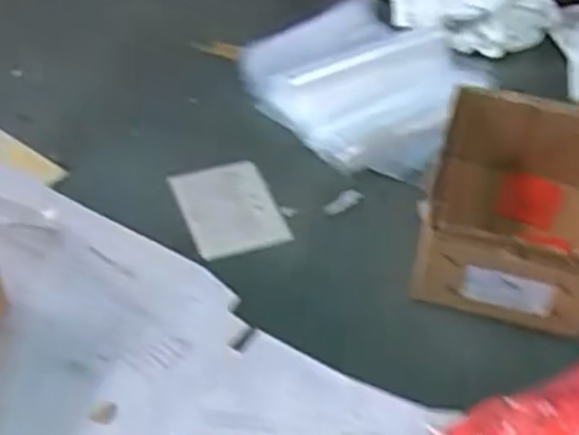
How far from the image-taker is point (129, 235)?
72.8 cm

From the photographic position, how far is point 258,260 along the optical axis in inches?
29.42

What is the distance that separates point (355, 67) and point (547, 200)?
0.821ft

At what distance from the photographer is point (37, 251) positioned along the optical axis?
70.7 centimetres

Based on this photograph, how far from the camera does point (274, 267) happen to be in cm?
74.7

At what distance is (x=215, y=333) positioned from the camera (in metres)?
0.672

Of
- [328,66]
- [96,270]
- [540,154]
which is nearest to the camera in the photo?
[96,270]

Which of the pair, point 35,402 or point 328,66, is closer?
point 35,402

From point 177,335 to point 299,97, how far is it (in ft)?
0.994

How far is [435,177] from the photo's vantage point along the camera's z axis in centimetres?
79.7

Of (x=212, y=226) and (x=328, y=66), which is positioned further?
(x=328, y=66)

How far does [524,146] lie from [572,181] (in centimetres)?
5.8

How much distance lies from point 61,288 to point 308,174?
252mm

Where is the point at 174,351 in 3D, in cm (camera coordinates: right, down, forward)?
(-9.3, 10.7, 65.9)

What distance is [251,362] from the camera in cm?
65.6

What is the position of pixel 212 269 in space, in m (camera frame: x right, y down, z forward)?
(-0.068, 0.046, 0.723)

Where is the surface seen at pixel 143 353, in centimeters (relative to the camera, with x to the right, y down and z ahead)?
(-11.6, 10.8, 65.2)

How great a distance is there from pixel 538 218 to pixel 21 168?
49.4 cm

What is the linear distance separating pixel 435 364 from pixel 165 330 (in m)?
0.231

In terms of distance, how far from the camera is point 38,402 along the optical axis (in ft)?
2.144

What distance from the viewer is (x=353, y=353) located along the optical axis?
717mm

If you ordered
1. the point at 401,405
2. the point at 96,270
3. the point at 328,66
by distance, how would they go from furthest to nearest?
the point at 328,66 → the point at 96,270 → the point at 401,405

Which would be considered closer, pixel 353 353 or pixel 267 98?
pixel 353 353
